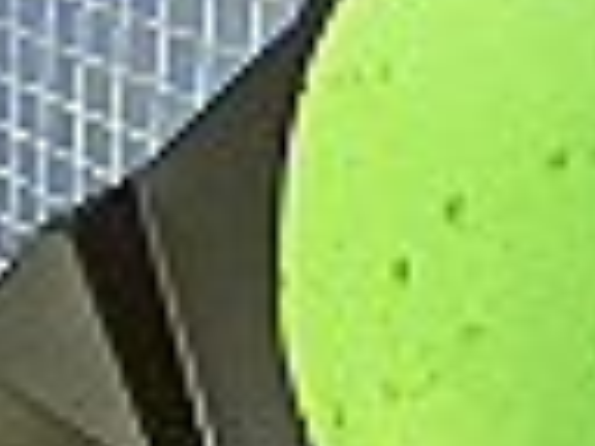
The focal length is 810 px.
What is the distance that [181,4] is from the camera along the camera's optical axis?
0.75m

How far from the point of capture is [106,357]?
435 mm

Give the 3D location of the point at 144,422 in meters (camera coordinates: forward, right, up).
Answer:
(0.423, -0.076, -0.102)

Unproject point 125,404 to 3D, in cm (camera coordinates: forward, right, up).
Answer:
(42.7, -8.6, -9.3)

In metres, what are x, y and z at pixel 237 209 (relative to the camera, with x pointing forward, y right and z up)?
(0.416, -0.028, 0.006)

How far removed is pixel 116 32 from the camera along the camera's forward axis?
81.1 cm

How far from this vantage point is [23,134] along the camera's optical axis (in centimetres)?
93.5

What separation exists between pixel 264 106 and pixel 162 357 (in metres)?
0.14

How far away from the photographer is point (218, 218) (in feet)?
1.40

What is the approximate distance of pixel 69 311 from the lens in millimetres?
456

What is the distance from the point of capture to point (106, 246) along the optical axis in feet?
1.50

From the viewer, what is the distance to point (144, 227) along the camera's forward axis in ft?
1.54

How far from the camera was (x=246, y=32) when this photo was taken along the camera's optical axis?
27.85 inches
